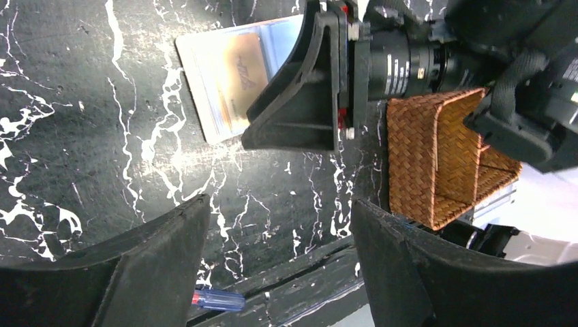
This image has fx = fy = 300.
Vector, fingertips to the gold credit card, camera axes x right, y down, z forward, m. [-0.042, -0.118, 0.150]
